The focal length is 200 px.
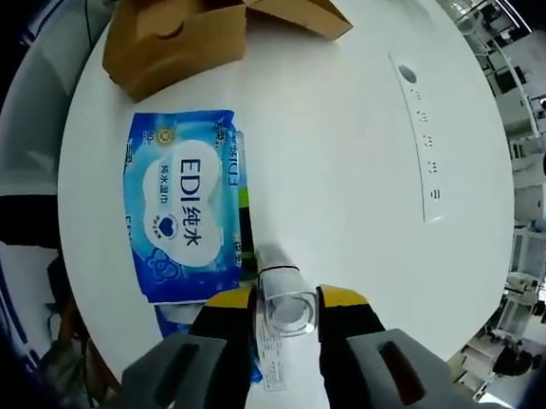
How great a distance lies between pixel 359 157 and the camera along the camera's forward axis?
21.7cm

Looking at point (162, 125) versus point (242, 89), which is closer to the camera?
point (162, 125)

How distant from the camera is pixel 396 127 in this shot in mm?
224

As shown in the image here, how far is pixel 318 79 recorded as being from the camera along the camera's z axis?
0.700 ft

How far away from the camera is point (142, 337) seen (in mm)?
189

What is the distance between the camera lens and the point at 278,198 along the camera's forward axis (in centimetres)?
20.8

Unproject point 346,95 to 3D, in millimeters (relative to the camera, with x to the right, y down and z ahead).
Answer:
(93, -141, 217)

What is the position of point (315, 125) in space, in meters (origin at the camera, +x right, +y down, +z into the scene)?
(0.047, -0.091, 0.212)

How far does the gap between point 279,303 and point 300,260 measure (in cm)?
12.6

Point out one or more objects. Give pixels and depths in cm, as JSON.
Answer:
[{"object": "white label", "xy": [273, 366], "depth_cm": 14.5}]

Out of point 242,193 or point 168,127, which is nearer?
point 168,127

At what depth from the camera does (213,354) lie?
0.164 feet

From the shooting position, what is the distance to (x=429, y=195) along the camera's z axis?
229 mm

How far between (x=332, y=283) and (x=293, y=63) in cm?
27.8

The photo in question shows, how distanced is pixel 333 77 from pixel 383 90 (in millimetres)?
82

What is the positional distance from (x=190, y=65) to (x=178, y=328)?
27.9cm

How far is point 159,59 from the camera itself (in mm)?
140

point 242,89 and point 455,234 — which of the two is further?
point 455,234
